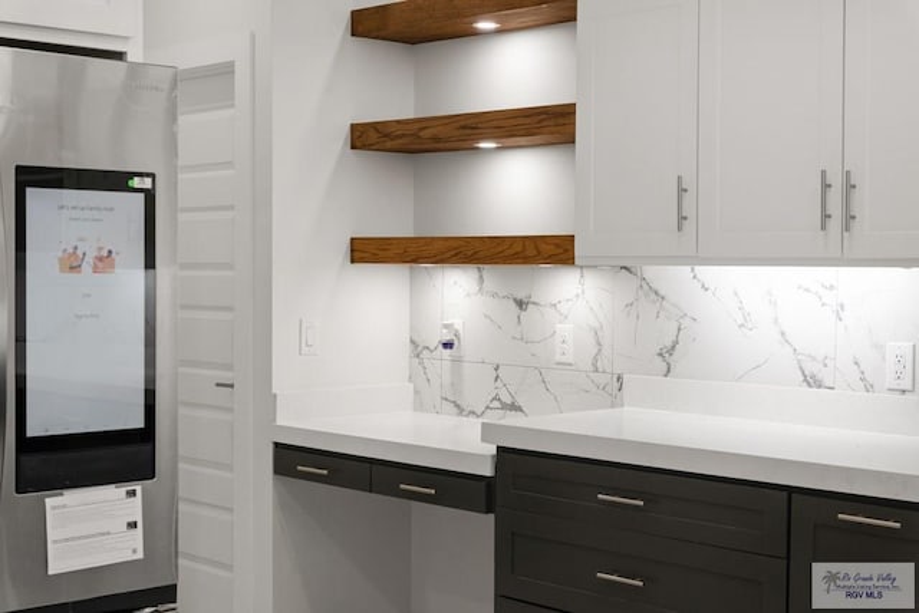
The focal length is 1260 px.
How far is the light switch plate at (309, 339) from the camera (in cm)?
428.1
